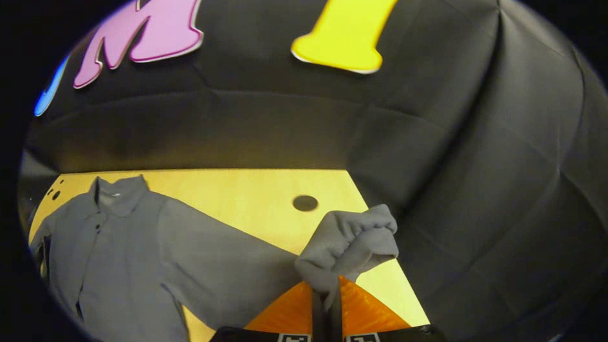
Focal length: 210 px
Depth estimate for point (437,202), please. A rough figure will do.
I'd estimate 0.49 m.
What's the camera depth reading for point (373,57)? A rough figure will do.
It's about 0.37 m away.
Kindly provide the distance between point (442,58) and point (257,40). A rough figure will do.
It's about 0.45 m.
